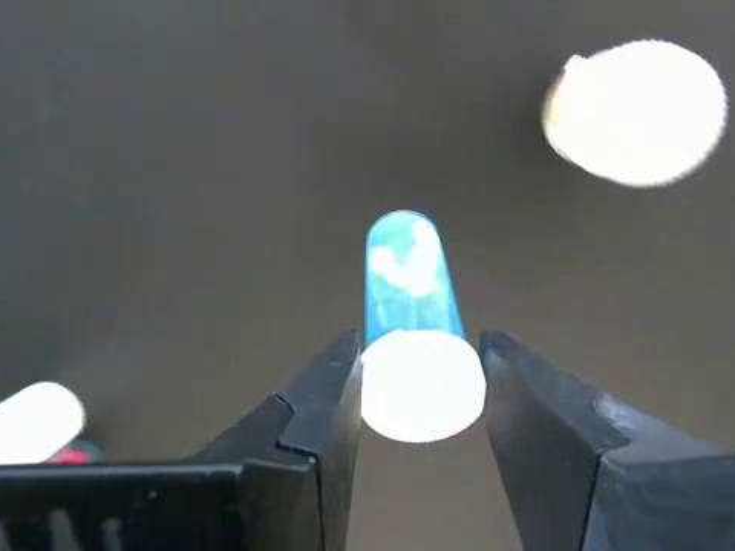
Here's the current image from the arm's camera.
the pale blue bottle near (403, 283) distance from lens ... 11.3 centimeters.
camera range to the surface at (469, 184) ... 18.5 centimeters.
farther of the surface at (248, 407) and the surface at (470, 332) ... The surface at (248, 407).
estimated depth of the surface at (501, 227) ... 18.7 centimeters.
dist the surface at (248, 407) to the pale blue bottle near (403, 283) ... 15.1 centimeters.
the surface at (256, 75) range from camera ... 19.2 centimeters.
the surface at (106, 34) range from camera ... 20.1 centimeters.
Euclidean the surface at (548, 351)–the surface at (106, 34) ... 21.7 centimeters.
